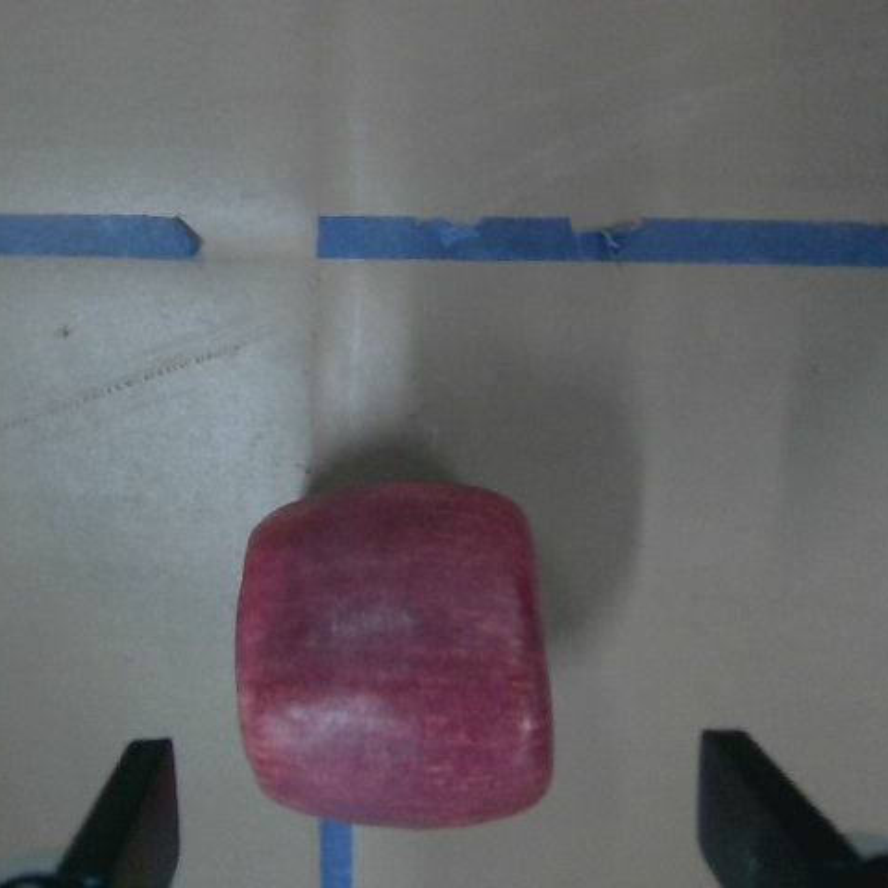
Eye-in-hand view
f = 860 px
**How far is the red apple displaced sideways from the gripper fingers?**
left by 7 mm

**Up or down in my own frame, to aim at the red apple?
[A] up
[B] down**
A

